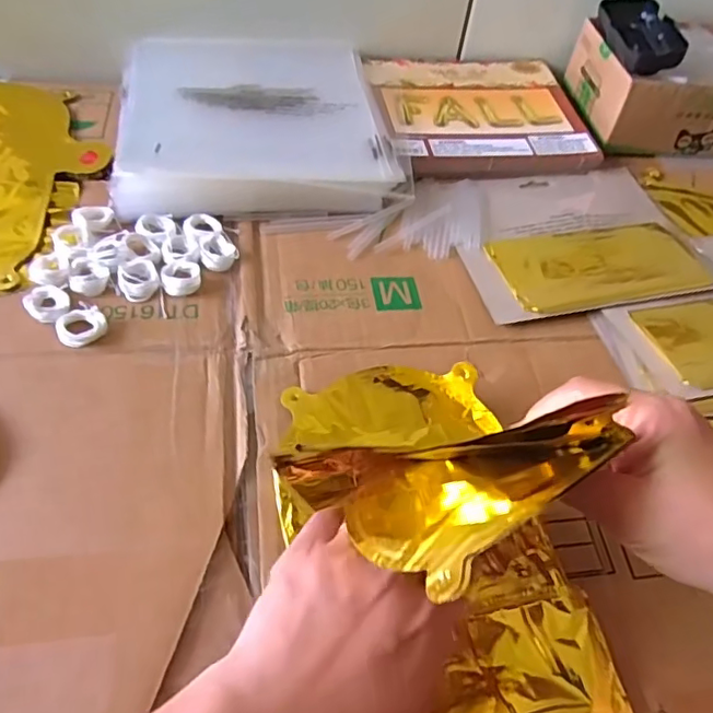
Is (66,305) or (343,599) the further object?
(66,305)

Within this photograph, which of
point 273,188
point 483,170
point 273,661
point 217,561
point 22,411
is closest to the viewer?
point 273,661

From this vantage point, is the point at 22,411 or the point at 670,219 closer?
the point at 22,411

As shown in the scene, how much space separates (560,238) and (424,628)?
1.127 feet

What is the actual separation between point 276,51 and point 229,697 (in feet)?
1.89

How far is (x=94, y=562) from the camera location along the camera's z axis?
1.063ft

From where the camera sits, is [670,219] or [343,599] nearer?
[343,599]

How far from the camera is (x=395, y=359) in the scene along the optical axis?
41.9 cm

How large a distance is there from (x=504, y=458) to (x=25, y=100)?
543 mm

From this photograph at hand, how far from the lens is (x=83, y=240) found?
45.2cm

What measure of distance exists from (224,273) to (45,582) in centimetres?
23.2

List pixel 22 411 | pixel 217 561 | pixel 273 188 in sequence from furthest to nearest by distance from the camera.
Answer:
pixel 273 188, pixel 22 411, pixel 217 561

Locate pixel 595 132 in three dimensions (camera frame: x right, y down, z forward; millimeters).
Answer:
(223, -209, 585)

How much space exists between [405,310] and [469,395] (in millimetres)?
94

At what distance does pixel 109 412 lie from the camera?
0.38 metres

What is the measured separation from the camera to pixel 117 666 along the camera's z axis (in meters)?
0.29

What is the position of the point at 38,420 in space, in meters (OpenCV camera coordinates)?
(-0.187, 0.038, 0.369)

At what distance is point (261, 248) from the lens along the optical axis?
47.6cm

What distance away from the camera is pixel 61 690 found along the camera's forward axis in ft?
0.95

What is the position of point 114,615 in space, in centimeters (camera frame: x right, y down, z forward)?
(-12.0, 12.8, 30.9)

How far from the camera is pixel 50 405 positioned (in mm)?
376

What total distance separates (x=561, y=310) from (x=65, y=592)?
1.168 ft

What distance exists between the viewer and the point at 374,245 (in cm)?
48.7
